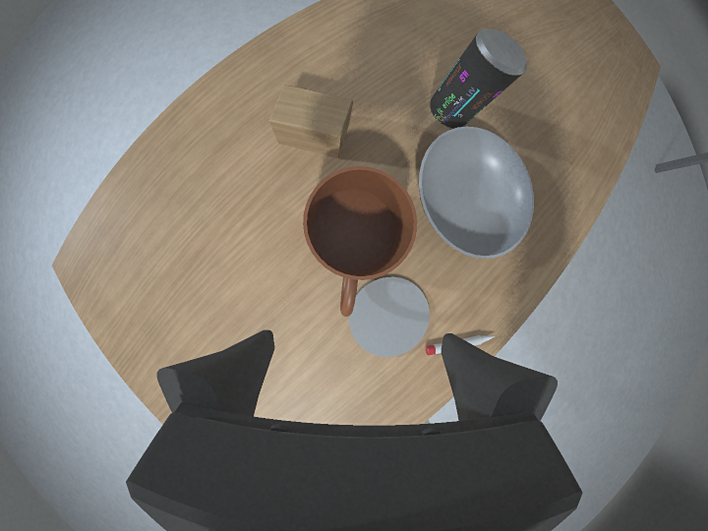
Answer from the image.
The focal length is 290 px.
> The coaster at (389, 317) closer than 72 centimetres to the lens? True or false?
True.
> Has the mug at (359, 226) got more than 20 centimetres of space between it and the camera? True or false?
True.
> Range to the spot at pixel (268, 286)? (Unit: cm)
29.4 centimetres.
